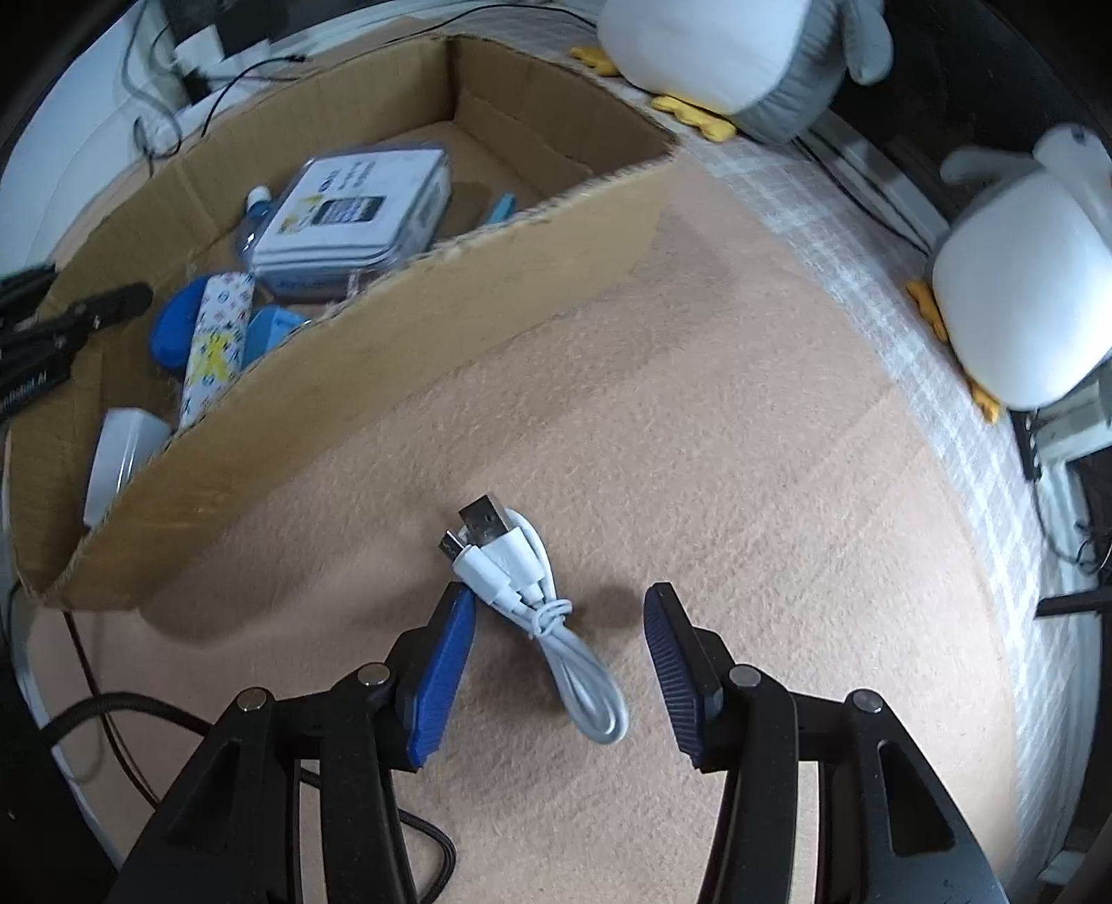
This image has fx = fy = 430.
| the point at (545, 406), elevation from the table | 0.0 centimetres |
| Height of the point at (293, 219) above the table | 3.2 centimetres |
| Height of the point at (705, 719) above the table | 6.2 centimetres |
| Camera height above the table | 13.2 centimetres |
